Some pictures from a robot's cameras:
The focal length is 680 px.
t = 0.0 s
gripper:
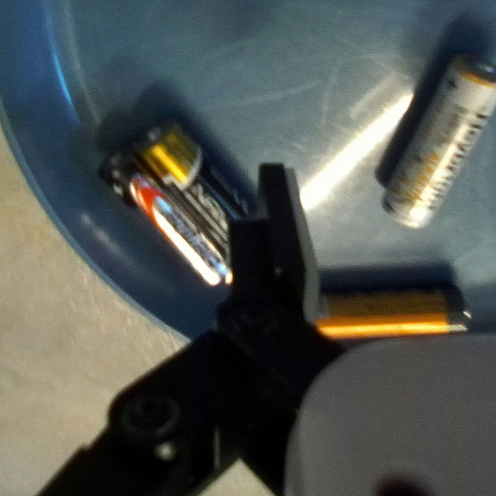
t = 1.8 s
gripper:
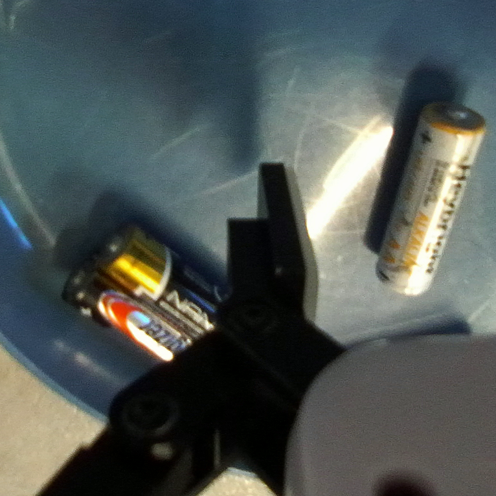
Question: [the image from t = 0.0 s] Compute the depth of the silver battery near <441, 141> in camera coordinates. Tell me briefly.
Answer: Roughly 18 centimetres.

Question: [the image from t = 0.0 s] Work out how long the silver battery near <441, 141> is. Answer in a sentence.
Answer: I'd guess 5 centimetres.

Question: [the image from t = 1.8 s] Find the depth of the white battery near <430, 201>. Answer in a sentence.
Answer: It's about 16 centimetres away.

